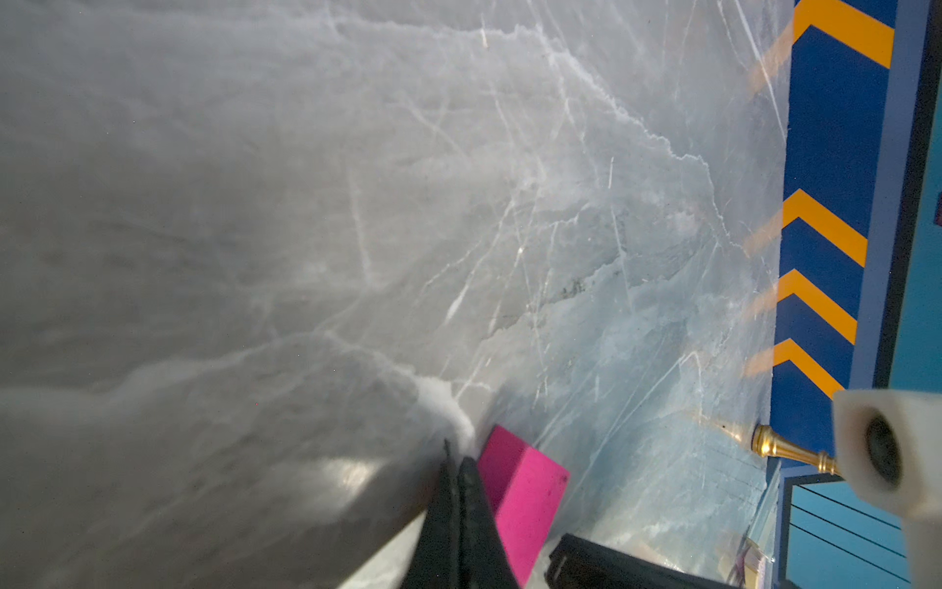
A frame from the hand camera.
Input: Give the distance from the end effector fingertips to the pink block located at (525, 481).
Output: roughly 21 mm
